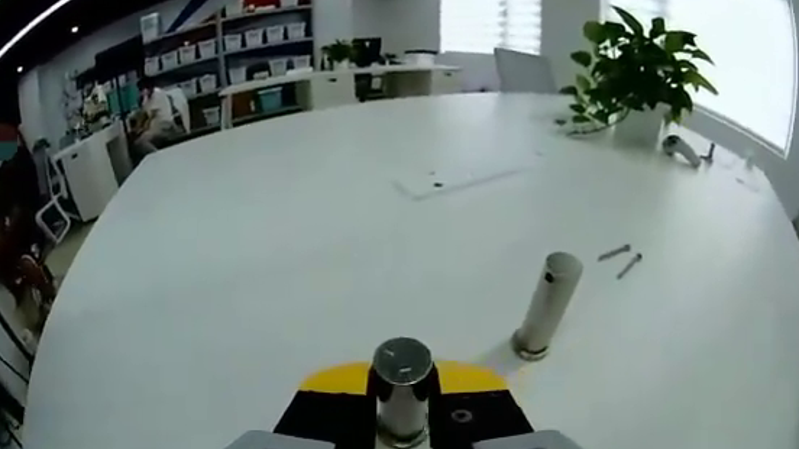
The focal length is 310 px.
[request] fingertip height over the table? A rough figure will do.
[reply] around 39 millimeters
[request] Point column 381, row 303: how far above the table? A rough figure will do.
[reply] around 0 millimeters
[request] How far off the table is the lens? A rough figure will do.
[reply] around 151 millimeters
